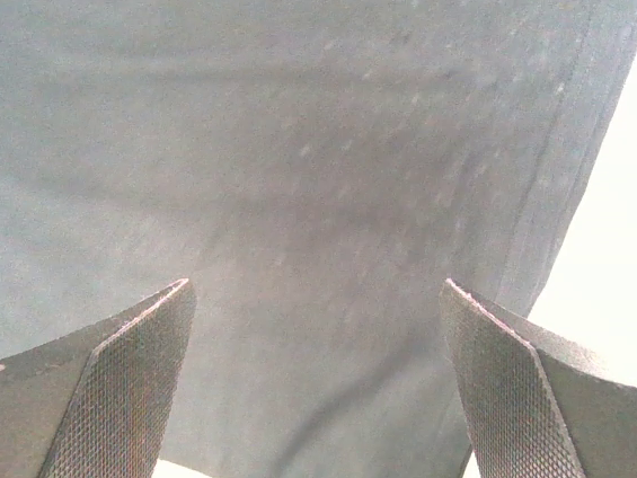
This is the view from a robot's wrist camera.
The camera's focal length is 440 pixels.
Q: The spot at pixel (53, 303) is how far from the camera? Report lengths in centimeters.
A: About 30.1 cm from the camera.
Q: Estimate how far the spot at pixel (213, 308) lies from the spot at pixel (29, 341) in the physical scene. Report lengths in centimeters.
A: Close to 14.7 cm.
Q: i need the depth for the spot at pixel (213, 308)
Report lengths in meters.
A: Around 0.277 m.
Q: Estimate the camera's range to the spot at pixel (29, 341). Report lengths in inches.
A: 12.3 in or so.
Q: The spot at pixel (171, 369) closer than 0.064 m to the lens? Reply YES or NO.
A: NO
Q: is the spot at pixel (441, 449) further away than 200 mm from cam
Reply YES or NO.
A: YES
